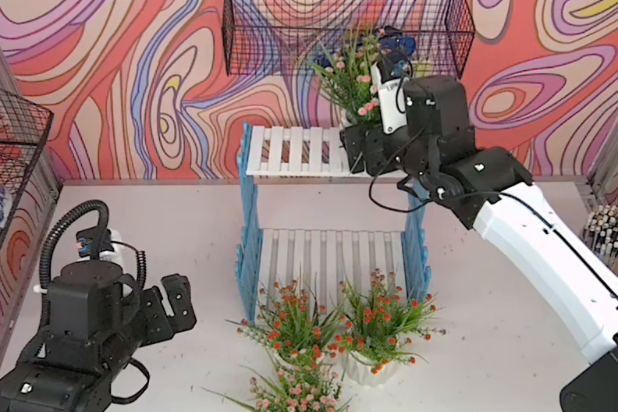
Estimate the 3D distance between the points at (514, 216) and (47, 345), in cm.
45.9
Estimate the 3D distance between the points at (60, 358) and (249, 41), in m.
0.690
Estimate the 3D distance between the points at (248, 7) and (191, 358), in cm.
60.6
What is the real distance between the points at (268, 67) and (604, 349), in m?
0.773
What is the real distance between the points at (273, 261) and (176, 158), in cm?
33.7
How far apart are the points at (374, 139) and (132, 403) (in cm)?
42.3
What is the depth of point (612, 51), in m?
1.040
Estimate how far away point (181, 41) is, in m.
1.020
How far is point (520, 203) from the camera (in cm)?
55.8
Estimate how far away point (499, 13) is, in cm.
98.4
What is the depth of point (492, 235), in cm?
58.3
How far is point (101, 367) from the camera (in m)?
0.548
